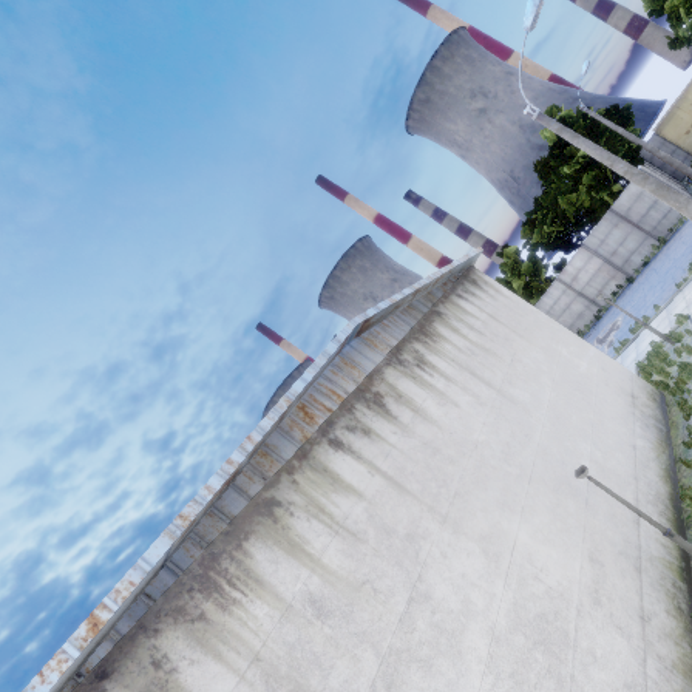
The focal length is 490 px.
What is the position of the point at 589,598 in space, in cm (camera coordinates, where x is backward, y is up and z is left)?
(-853, -444, -433)

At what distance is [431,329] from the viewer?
13055 millimetres

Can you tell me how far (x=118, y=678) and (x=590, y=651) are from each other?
679cm

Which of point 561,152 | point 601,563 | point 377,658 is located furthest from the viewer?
point 561,152

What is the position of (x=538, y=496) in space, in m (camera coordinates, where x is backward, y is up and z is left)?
(-9.93, -3.07, -3.99)

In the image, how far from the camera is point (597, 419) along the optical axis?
13.0m

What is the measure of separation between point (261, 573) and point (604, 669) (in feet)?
18.5

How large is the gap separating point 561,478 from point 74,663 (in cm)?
915

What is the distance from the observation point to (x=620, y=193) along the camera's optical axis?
30484 mm

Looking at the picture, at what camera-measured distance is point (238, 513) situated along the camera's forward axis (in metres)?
7.36

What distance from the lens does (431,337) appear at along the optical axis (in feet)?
41.9

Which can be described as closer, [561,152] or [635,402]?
[635,402]

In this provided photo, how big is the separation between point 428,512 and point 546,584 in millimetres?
2367

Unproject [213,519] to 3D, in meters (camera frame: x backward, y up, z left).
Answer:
(-7.17, -2.36, 1.76)

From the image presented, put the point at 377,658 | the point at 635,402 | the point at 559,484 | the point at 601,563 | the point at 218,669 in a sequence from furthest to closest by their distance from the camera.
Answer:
1. the point at 635,402
2. the point at 559,484
3. the point at 601,563
4. the point at 377,658
5. the point at 218,669

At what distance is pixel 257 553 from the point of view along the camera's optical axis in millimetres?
7039

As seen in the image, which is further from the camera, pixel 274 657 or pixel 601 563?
pixel 601 563

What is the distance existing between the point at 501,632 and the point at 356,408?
174 inches

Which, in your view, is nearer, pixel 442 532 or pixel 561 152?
pixel 442 532

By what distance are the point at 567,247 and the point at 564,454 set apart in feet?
90.1

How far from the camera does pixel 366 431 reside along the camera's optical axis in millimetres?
9449

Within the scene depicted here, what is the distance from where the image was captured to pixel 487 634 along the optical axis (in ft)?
24.2

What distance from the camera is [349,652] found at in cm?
654
